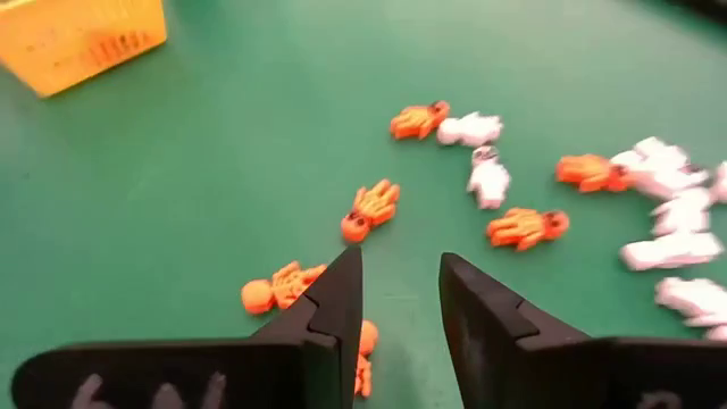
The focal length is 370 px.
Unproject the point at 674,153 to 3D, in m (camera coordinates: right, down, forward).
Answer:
(0.173, -0.029, 0.204)

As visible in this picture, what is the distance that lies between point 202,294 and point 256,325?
0.097 ft

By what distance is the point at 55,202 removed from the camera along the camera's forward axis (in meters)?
0.191

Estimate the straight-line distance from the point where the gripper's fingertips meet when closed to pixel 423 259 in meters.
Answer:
0.068

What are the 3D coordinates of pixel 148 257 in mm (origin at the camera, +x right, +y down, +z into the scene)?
(-104, 25, 173)

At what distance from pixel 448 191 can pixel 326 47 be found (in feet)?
0.523

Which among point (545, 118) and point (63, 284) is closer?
point (63, 284)

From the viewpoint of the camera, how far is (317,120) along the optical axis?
23.2cm

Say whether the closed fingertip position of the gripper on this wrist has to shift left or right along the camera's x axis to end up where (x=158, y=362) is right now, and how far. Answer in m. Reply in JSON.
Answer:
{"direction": "left", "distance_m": 0.031}

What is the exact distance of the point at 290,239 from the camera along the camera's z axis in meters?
0.180

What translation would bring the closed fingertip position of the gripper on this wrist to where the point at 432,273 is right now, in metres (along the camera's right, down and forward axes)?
(0.020, 0.013, 0.062)

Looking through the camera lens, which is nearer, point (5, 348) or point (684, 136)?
point (5, 348)

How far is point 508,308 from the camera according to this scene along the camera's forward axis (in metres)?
0.069

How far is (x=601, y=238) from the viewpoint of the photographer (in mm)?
182

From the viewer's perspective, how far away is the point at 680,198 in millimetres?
185

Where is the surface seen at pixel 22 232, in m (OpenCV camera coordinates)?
(-0.171, 0.013, 0.180)

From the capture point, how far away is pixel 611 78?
25.8cm

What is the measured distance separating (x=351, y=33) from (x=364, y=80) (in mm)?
63

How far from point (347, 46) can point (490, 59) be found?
0.109 meters

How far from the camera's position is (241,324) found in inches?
6.10

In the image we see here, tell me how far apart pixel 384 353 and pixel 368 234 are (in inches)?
2.25

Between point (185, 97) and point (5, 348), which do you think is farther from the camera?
point (185, 97)

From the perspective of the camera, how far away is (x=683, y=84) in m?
0.252

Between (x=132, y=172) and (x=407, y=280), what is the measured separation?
16.4 centimetres

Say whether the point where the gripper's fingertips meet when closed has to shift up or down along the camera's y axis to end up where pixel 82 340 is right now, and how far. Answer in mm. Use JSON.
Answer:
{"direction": "down", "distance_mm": 38}
